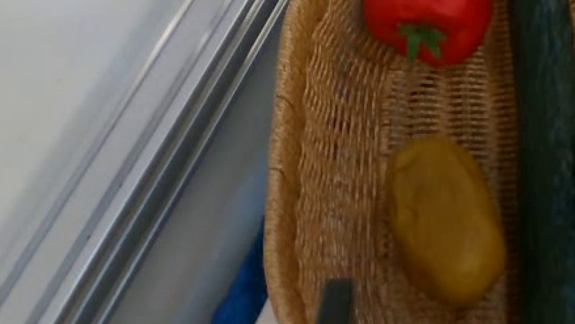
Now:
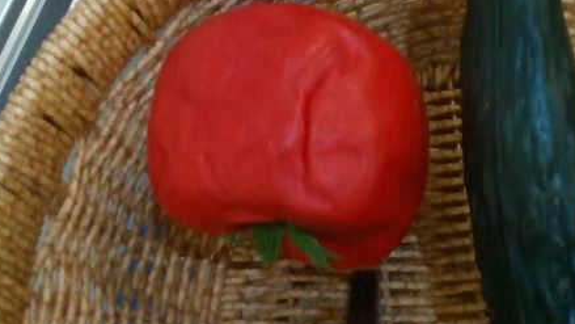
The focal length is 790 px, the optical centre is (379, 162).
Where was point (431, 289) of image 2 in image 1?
[489, 82]
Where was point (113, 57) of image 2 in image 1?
out of view
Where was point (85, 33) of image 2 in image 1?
out of view
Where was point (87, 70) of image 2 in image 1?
out of view
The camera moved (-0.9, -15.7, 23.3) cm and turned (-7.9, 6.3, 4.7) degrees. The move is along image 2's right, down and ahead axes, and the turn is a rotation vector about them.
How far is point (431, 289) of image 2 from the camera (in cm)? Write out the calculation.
Match in image 1: (489, 82)
Lens distortion: small
Without the rotation = (489, 82) rotated by (7.9, -6.3, -4.7) degrees = (391, -34)
Disparity in y = -34 − 289 = -323 px
Pixels from centre = -34 − 162 = -196 px
Depth = (focal length × move down − pixels from centre × move ahead) / disparity = (790 × (-15.7) − (-196) × 23.3) / (-323) = (-12403 − (-4566.8)) / (-323) = -7836.2 / (-323) = 24.3 cm
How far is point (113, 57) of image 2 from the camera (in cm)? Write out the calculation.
Match in image 1: out of view, so can't triangulate
Estimated depth ≈ 21.7 cm
